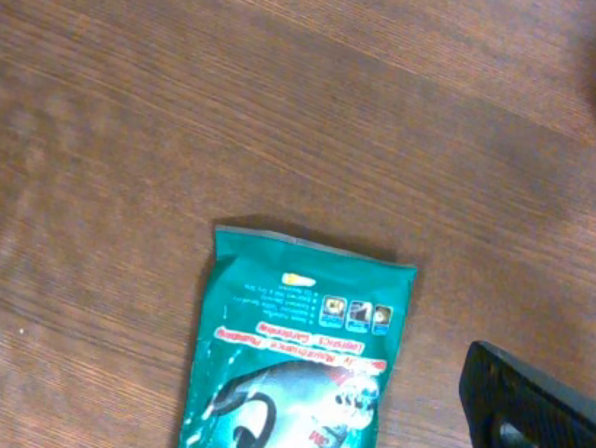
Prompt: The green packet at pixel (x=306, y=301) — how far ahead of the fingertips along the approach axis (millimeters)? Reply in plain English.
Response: For the fingertips to be even with the green packet at pixel (x=306, y=301), the arm must advance 183 millimeters.

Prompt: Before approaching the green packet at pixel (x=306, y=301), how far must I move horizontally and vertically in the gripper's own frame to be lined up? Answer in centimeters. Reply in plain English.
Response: The alignment correction needed for the green packet at pixel (x=306, y=301) in the gripper frame is 5.0 centimeters right and 12.3 centimeters down.

